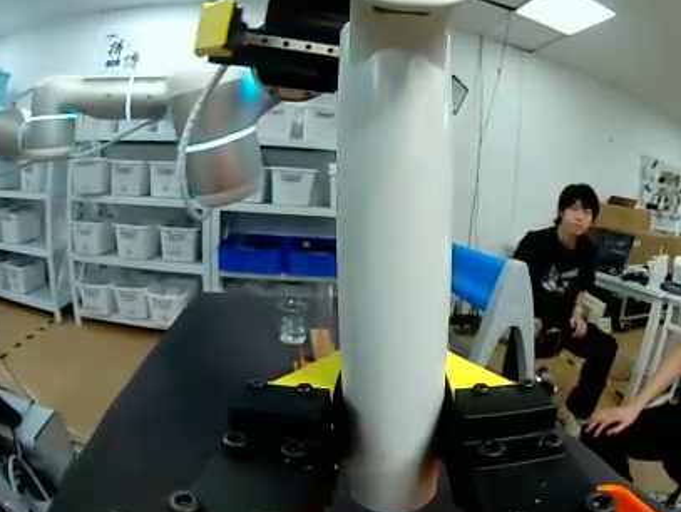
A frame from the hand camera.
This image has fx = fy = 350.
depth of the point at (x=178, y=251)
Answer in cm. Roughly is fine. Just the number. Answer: 222
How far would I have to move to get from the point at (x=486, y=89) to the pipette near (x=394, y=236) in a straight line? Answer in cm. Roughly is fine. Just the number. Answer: 322
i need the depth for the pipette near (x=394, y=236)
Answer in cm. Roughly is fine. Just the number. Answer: 7
